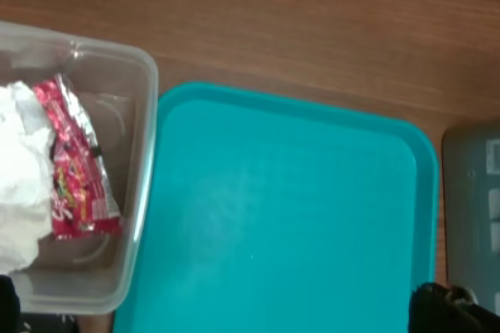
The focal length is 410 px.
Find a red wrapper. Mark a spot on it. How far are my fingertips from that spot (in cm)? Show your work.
Where the fingertips would meet: at (211, 298), depth ≈ 9.5 cm
Red wrapper: at (83, 204), depth ≈ 34.9 cm
Forward = object depth − fingertip depth = 34.9 − 9.5 = 25.4 cm
Right of the fingertips ≈ -11.1 cm
Down from the fingertips ≈ 1.0 cm
Total distance = √(forward² + right² + down²) = √(25.4² + (-11.1)² + 1.0²) = 27.7 cm
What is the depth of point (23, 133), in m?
0.336
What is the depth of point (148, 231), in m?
0.374
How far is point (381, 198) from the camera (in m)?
0.425
